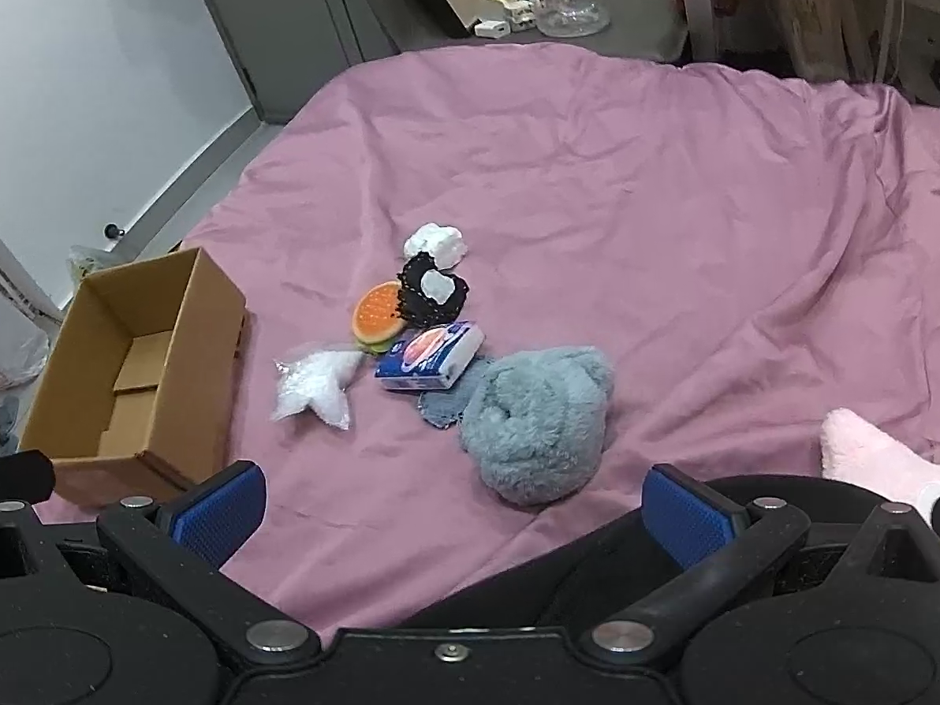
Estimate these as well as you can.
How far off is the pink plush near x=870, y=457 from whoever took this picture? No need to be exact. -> Approximately 0.26 m.
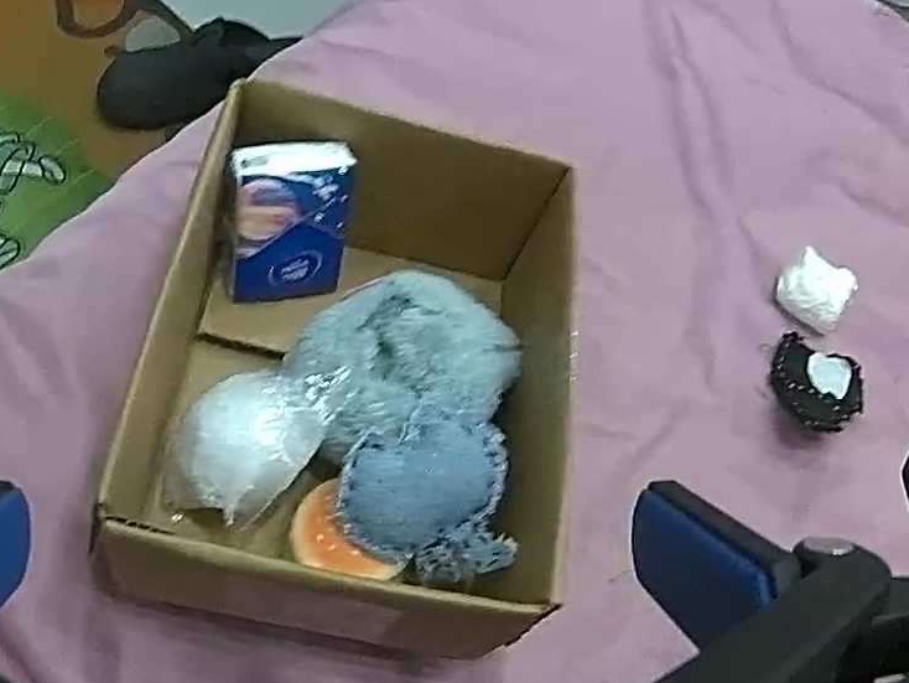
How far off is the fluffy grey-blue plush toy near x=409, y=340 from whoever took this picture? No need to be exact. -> Approximately 0.36 m.
